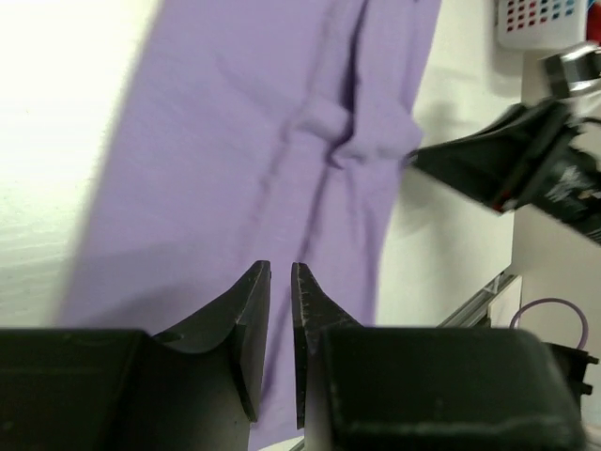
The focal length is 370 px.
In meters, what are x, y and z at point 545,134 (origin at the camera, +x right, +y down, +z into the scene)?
(0.202, -0.076, 0.293)

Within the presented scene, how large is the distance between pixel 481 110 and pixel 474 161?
0.762 ft

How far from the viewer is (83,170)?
0.162 m

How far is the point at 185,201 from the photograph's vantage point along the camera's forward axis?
0.652ft

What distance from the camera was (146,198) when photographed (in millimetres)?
184

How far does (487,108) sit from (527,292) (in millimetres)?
433

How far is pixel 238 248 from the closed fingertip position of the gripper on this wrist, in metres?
0.085

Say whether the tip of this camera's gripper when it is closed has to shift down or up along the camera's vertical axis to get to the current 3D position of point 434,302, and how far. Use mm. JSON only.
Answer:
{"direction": "down", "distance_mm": 74}

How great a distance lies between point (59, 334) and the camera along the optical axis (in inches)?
1.38

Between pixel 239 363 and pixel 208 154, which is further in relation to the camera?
pixel 208 154

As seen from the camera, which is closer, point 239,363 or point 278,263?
point 239,363

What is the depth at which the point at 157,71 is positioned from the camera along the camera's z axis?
0.181m

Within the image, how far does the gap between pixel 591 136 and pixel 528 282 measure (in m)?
0.294

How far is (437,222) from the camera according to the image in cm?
43.7

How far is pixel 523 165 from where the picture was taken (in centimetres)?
30.4

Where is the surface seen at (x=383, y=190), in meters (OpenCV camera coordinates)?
(0.084, -0.036, 0.344)

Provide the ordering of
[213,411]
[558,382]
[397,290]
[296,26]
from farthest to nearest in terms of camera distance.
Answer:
[397,290] > [296,26] > [213,411] > [558,382]

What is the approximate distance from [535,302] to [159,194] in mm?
803

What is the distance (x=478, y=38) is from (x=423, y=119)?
18.6 centimetres

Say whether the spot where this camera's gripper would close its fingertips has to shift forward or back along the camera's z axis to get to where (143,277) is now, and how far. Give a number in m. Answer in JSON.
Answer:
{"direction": "forward", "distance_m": 0.037}

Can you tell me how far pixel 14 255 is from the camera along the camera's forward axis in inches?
5.80

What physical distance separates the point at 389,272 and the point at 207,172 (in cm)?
23.0

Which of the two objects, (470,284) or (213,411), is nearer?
(213,411)

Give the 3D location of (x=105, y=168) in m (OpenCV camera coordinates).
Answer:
(-0.086, -0.028, 0.168)

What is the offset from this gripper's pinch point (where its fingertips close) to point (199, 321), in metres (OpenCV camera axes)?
(-0.017, 0.005, -0.064)

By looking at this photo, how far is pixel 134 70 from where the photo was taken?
173mm

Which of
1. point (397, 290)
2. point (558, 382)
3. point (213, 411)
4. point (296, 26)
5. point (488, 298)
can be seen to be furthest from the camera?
point (488, 298)
